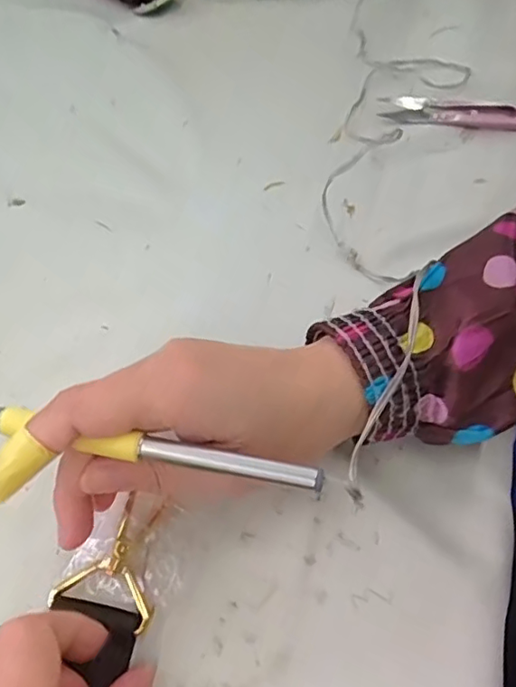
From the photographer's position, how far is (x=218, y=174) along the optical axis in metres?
0.389

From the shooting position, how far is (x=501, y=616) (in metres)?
0.234

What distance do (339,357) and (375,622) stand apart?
0.366 ft

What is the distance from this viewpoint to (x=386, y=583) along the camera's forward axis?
0.242 metres

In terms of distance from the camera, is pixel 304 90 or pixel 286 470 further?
pixel 304 90

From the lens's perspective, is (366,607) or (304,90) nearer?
(366,607)

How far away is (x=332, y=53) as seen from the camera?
1.593 feet

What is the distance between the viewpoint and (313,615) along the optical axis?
237 millimetres

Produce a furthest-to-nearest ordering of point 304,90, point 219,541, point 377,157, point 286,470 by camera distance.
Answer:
point 304,90 > point 377,157 > point 219,541 > point 286,470

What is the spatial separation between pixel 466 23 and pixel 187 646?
0.524 meters

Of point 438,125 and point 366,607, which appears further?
point 438,125

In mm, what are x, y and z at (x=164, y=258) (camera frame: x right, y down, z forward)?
(-56, -50, 350)

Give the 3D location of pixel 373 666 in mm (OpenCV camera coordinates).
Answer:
(47, 130, 226)

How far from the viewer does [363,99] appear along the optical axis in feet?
1.434

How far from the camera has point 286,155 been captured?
0.400 meters

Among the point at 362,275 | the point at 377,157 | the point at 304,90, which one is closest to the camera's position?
the point at 362,275

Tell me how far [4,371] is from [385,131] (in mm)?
293

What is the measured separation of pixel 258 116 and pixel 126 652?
357 millimetres

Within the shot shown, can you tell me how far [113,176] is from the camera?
0.384 metres

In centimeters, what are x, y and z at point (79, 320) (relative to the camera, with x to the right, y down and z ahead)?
(-10.0, -1.2, 32.2)

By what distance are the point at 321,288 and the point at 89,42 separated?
305 mm

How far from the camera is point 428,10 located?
520mm
